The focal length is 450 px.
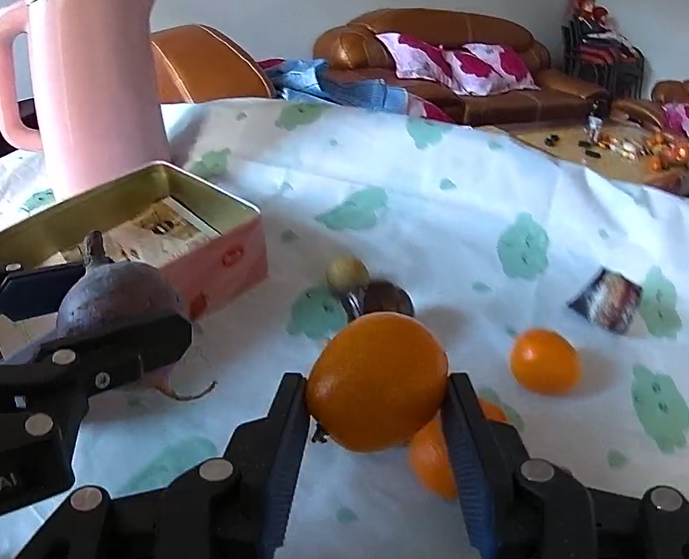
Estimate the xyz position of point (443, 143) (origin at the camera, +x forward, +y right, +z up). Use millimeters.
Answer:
(380, 88, 123)

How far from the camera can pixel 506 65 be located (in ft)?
8.499

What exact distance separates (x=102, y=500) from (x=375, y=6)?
3.106 metres

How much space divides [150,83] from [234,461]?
40.5 cm

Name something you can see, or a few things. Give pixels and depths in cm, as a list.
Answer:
- orange (379, 381): 10.5 cm
- table (583, 222): 32.2 cm

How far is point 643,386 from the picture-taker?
219 millimetres

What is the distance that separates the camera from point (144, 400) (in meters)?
0.215

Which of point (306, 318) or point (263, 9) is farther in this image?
point (263, 9)

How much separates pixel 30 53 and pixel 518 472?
1.586 ft

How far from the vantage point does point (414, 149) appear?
0.387 m

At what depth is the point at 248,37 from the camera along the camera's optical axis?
2.286 metres

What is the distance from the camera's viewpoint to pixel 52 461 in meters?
0.075

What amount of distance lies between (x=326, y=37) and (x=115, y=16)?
97.61 inches

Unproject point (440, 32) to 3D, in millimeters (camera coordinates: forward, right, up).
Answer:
(2575, 622, 1647)

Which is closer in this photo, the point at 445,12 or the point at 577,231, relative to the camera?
the point at 577,231

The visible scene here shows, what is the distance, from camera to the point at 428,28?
2539 mm

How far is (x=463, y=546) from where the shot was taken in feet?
0.514

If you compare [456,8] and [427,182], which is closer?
[427,182]
